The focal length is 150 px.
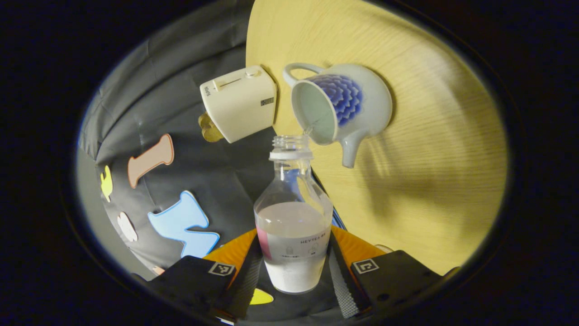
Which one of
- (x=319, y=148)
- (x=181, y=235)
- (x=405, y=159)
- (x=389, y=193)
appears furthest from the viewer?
(x=181, y=235)

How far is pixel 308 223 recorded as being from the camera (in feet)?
0.290

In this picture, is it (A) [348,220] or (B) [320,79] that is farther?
(A) [348,220]

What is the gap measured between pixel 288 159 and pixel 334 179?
24.4 cm

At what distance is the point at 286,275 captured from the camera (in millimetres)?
95

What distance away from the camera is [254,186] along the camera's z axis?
0.470 m

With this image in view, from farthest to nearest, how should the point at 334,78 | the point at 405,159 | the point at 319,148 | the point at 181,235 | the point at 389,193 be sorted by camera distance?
the point at 181,235 > the point at 319,148 > the point at 389,193 > the point at 405,159 > the point at 334,78

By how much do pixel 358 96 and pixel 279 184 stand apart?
0.102 meters

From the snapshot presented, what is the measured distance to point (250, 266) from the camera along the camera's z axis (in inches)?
3.00

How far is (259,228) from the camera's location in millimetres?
98

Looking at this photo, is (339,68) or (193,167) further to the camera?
(193,167)

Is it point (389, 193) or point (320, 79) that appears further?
point (389, 193)

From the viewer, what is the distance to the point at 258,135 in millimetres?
490

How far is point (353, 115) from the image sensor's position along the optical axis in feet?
0.335

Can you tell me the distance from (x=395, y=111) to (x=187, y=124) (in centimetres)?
60.1

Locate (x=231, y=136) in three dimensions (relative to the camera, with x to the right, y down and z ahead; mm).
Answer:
(-156, -93, 361)

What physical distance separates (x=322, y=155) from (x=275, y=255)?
26.0 centimetres

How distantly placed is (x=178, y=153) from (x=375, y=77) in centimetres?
58.3

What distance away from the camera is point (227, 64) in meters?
0.458

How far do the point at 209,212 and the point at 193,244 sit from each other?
0.188m

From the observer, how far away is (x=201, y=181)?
425mm

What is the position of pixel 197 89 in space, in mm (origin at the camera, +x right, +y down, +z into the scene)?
(-392, -372, 438)

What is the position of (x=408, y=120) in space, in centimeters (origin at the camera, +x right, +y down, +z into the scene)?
(11.9, -5.3, 10.1)
